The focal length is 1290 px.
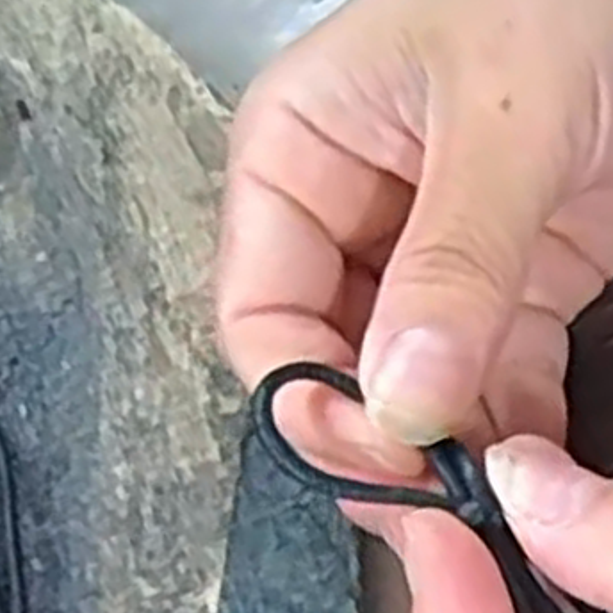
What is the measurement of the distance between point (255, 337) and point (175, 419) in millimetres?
85

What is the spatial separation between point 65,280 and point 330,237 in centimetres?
10.8

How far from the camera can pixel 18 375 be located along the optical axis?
0.29 meters

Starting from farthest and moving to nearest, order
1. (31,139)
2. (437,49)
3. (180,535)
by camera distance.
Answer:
1. (31,139)
2. (180,535)
3. (437,49)

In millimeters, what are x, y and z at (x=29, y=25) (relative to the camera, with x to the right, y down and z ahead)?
(-71, -72, 337)

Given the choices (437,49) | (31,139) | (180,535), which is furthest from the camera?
(31,139)

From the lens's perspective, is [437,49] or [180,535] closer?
[437,49]

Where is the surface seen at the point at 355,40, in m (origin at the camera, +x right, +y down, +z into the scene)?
(0.008, -0.043, 0.210)

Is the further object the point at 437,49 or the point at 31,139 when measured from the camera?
the point at 31,139

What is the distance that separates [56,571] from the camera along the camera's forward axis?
272mm

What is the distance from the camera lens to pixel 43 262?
306mm

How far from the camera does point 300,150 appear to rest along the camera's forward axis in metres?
0.21

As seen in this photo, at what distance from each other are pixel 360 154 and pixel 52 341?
0.370ft

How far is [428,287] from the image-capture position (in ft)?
0.63

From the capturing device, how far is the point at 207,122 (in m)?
0.32

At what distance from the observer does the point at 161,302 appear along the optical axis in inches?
11.70

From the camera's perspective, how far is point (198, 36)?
35.0 centimetres

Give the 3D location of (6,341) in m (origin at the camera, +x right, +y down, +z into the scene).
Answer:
(-0.068, 0.008, 0.298)

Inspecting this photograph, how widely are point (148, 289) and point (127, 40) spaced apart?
73 millimetres

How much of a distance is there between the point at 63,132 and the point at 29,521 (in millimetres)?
98

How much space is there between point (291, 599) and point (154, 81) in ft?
0.45

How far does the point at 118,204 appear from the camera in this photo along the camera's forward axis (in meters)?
0.31
